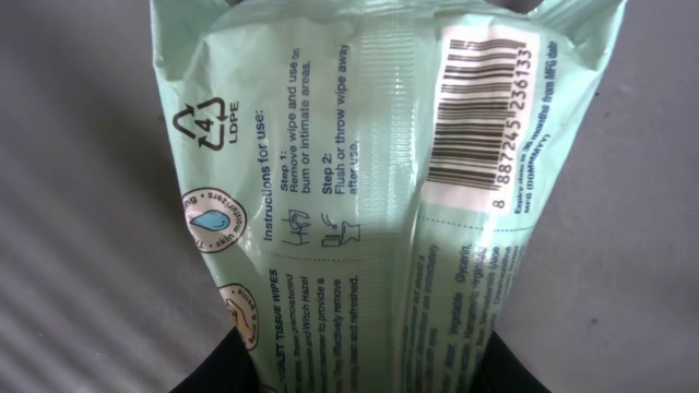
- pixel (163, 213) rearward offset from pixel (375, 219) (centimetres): 3.1
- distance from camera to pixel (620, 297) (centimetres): 9.3
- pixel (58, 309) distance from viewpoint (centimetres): 10.4
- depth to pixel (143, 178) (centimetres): 9.1
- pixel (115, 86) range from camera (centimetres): 8.5
